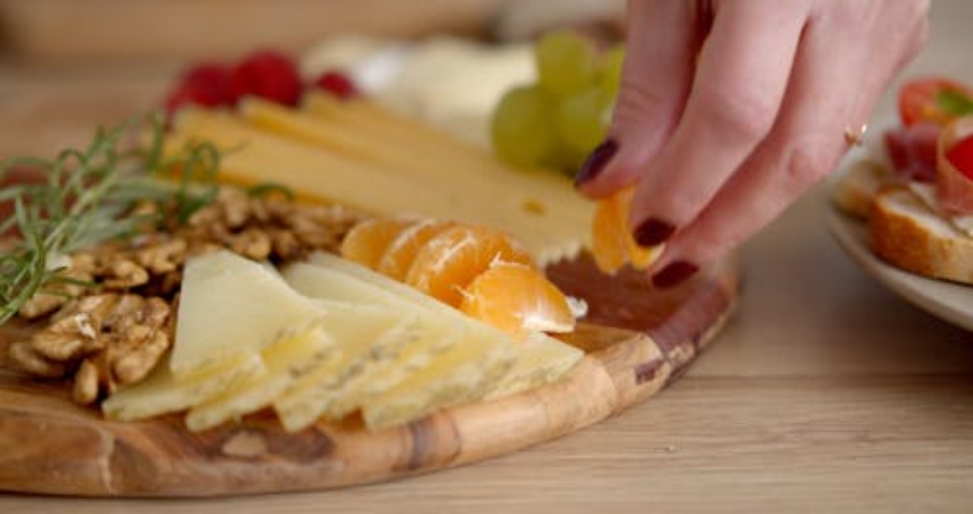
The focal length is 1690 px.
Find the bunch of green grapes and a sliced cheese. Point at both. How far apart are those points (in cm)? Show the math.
Bunch of green grapes: pixel (559, 106), depth ≈ 60.5 cm
Sliced cheese: pixel (392, 174), depth ≈ 59.0 cm
Difference in the image plane ≈ 6.4 cm
Depth difference = 60.5 - 59.0 = 1.5 cm
Straight-line distance = sqrt(difference in the image plane^2 + depth difference^2) = sqrt(6.4^2 + 1.5^2) = 6.6 cm
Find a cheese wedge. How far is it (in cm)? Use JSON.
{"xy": [526, 355], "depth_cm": 43.4}
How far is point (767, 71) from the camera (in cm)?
39.0
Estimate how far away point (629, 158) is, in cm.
41.7
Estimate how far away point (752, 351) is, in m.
0.490
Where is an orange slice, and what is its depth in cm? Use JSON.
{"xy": [462, 259], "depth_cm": 46.6}
